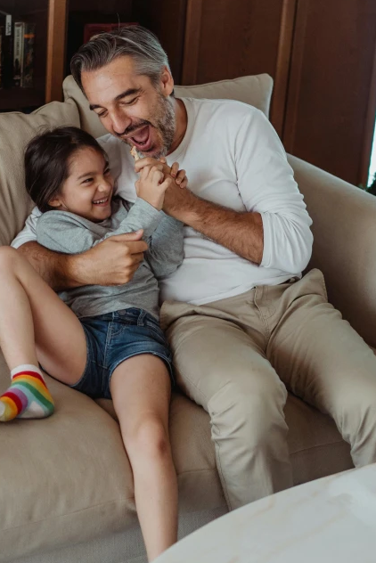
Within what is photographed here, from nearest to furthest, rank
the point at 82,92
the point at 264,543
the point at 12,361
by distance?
1. the point at 264,543
2. the point at 12,361
3. the point at 82,92

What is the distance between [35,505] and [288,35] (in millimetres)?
2048

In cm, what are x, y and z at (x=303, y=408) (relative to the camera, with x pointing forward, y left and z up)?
(179, -24, -26)

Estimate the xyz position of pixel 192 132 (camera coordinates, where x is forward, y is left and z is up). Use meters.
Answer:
(2.00, -0.01, 0.35)

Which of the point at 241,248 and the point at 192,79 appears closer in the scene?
the point at 241,248

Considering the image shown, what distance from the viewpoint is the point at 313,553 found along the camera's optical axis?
1123mm

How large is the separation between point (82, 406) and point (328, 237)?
80 cm

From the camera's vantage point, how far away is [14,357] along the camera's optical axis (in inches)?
65.6

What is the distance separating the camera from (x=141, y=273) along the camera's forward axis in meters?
1.91

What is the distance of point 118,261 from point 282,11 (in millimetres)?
1553

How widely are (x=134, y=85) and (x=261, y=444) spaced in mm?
844

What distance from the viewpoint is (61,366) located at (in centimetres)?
177

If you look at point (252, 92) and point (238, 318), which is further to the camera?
point (252, 92)

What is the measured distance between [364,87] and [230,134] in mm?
1456

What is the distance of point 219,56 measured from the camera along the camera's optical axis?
2879 millimetres

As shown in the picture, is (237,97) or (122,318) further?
(237,97)

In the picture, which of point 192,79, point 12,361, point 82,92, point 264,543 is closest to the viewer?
point 264,543

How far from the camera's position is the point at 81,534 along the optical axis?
1.53m

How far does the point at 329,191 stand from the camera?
2.19 meters

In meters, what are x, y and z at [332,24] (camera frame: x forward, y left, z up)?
(3.09, -0.52, 0.93)

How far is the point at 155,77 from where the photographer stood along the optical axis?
195 centimetres

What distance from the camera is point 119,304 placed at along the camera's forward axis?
185 centimetres

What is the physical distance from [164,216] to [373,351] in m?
0.58
